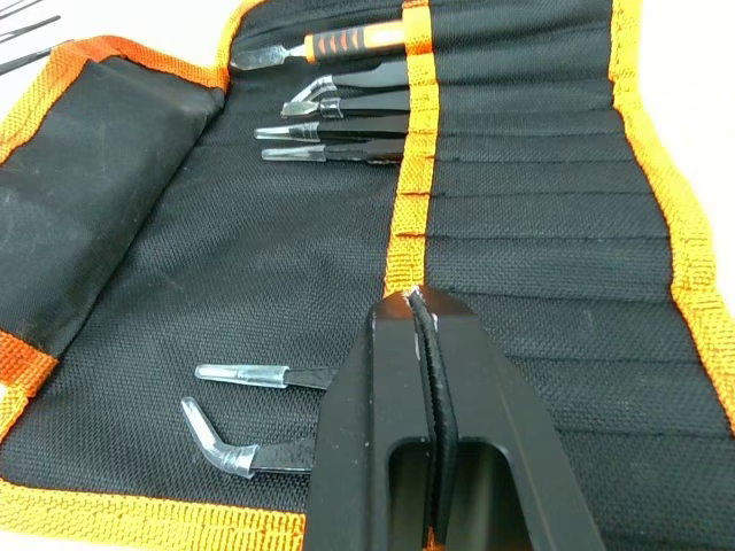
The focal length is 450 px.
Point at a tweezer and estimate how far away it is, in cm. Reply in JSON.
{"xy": [379, 152], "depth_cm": 13.9}
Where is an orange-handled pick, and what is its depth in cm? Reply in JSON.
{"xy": [379, 37], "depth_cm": 16.2}
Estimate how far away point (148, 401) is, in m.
0.10
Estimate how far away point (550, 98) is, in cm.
14.3
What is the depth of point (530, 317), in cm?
9.8
